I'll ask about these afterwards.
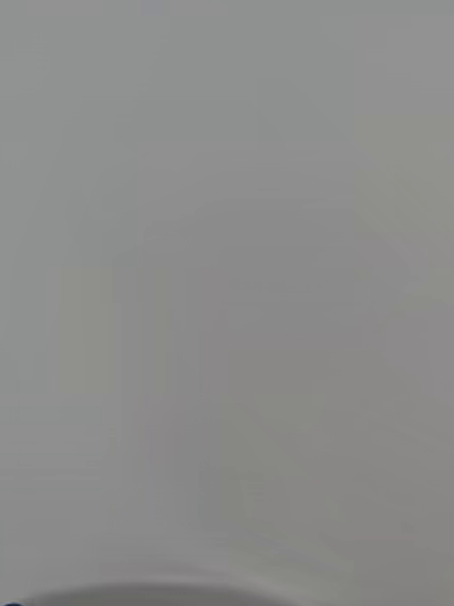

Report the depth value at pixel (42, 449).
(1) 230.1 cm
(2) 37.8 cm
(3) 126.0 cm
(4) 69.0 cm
(2)
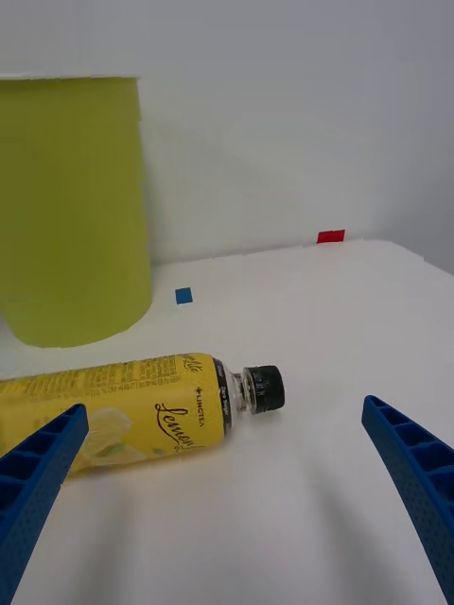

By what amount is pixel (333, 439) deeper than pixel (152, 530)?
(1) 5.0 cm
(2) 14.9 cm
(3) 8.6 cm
(1)
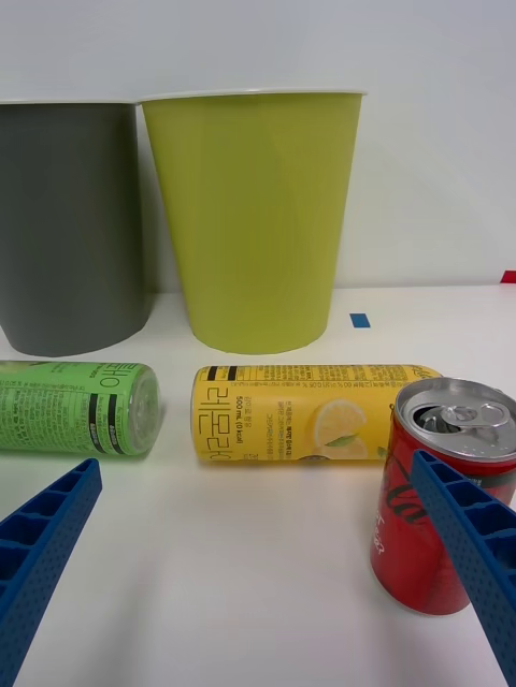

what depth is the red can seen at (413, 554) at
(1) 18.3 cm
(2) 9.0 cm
(1)
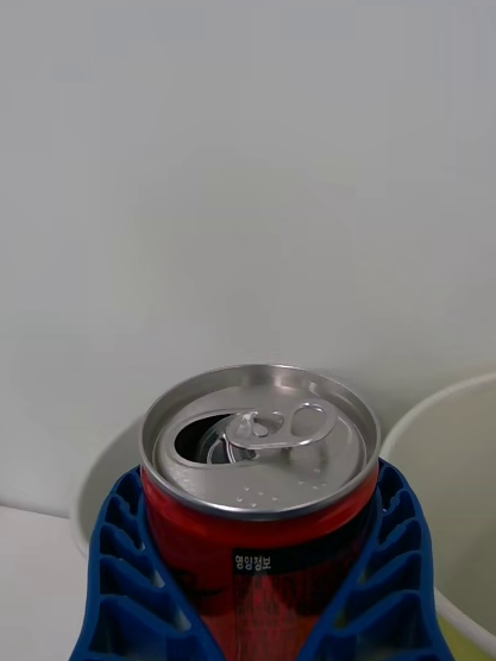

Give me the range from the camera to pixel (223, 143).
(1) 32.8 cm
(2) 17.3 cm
(1)
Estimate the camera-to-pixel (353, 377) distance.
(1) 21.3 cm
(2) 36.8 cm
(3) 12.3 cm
(2)
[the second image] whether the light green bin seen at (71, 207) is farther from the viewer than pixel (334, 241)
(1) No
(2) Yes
(1)
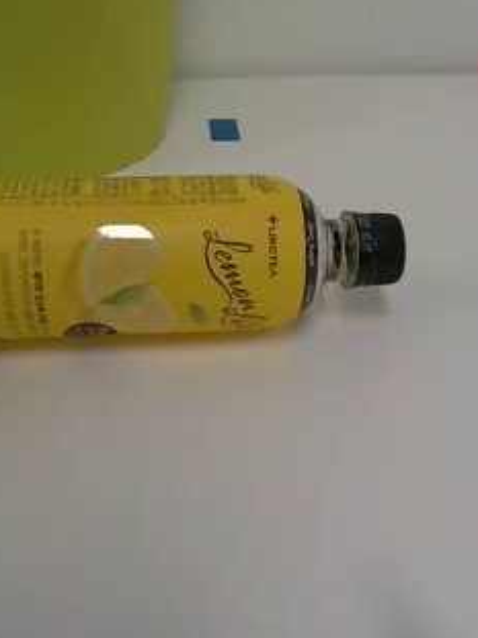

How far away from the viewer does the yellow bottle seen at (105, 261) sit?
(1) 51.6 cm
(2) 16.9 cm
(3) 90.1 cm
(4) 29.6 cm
(4)
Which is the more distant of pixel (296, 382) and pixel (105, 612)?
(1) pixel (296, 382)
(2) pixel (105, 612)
(1)
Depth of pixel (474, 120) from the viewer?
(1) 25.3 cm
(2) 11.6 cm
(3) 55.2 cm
(3)
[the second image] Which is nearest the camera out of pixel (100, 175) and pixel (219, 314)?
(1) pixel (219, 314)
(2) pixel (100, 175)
(2)
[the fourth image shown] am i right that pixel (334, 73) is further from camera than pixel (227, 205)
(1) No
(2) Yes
(1)
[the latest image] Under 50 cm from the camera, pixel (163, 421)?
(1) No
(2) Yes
(2)
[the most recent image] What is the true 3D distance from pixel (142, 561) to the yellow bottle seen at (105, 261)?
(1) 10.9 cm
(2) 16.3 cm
(1)
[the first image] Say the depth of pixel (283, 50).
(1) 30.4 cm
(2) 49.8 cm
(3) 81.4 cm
(1)
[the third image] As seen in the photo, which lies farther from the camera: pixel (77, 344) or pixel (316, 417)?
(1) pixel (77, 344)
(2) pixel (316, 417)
(1)
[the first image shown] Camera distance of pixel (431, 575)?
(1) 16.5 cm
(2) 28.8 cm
(2)
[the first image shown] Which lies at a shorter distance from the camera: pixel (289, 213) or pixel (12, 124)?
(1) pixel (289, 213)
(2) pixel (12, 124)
(1)
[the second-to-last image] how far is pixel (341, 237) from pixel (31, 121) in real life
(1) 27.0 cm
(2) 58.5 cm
(1)
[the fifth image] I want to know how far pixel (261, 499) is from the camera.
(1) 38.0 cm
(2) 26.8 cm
(2)
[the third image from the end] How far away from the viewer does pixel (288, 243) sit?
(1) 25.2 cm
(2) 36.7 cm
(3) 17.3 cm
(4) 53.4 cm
(2)
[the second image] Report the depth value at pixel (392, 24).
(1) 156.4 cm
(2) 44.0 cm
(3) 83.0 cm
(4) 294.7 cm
(2)
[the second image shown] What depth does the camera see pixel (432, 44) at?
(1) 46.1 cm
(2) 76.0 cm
(1)
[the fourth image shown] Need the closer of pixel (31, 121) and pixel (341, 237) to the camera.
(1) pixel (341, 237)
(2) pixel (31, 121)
(1)
